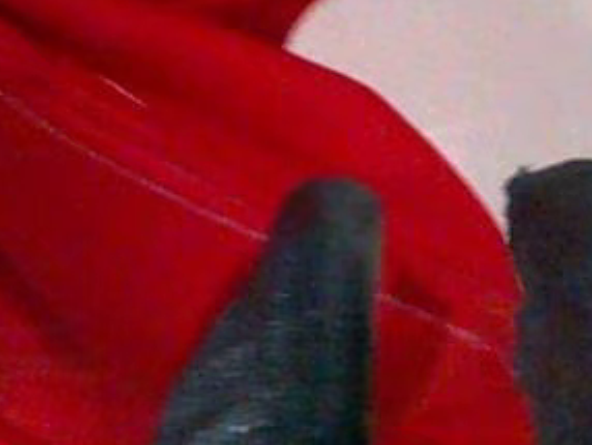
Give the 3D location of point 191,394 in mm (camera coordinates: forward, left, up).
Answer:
(65, 8, -13)

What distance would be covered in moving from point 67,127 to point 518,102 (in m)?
0.734

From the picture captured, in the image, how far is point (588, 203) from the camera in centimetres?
8.1

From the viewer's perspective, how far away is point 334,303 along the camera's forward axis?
0.070 m

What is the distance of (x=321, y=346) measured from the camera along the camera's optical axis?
6.6 cm

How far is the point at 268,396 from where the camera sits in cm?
6.2

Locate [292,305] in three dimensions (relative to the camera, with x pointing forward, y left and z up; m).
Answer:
(0.069, 0.000, -0.007)

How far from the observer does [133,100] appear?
13.2cm

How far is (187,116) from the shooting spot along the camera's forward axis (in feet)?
0.446

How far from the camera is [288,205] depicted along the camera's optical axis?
3.60 inches

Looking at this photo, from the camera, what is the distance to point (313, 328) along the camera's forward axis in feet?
0.220

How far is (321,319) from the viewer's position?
0.068 meters

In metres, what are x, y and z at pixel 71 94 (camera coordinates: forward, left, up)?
(0.127, 0.034, 0.020)
